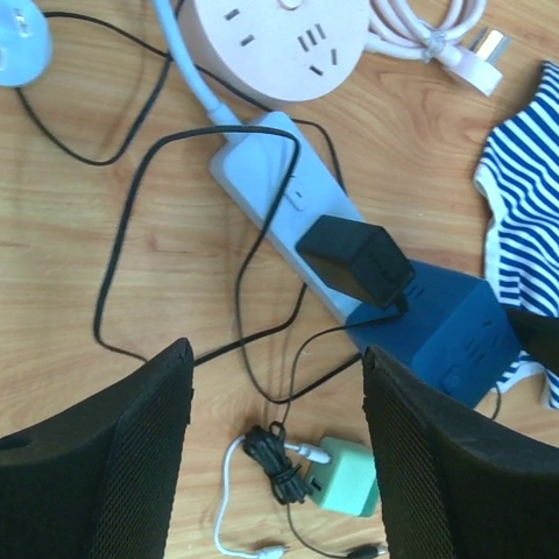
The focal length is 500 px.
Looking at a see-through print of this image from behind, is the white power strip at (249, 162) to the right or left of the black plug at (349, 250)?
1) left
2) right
2)
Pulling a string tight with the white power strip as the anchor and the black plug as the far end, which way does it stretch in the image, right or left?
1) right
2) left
1)
